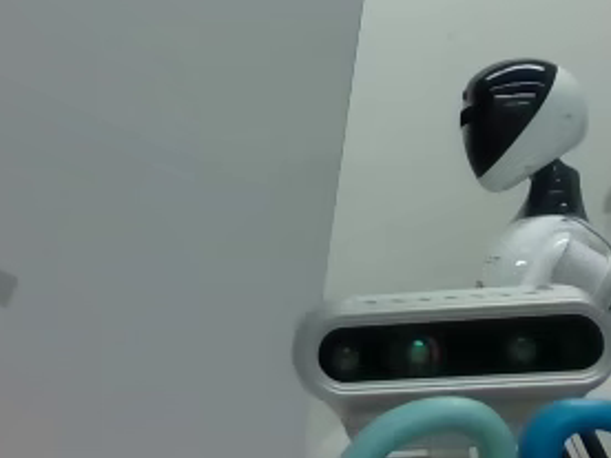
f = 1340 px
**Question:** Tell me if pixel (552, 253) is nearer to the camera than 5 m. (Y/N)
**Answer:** Y

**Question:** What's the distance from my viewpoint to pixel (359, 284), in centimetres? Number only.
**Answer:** 260.8

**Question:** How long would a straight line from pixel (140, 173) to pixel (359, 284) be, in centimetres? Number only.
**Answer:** 179.1

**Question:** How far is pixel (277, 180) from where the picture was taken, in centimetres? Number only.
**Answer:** 83.6

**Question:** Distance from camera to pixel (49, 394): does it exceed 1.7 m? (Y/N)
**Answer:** N

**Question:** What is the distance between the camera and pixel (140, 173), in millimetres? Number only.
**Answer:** 835

